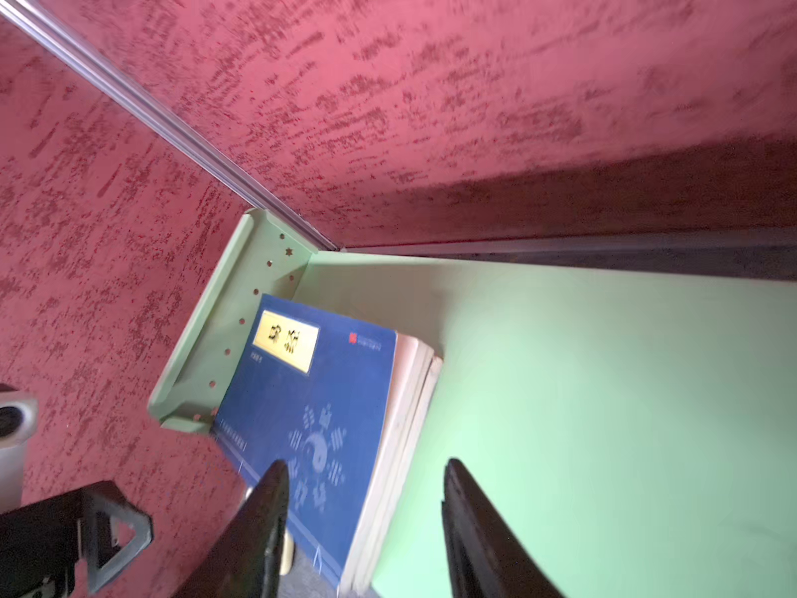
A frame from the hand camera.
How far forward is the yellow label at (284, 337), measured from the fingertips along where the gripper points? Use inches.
Close to 7 in.
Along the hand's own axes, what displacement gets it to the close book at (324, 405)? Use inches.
In the end effector's own frame, reaching the close book at (324, 405) takes a move of 1 in left, 3 in down and 4 in forward.
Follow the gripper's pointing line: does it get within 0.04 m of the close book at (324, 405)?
Nope
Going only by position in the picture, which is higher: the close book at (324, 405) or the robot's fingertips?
In the picture, the close book at (324, 405) appears higher than the robot's fingertips.
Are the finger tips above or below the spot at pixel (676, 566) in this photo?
The finger tips appear above the spot at pixel (676, 566) in the photo.
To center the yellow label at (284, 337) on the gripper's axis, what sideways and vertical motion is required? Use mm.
The gripper should go 66 mm left and 69 mm down.
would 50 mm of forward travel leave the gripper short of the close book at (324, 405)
Yep
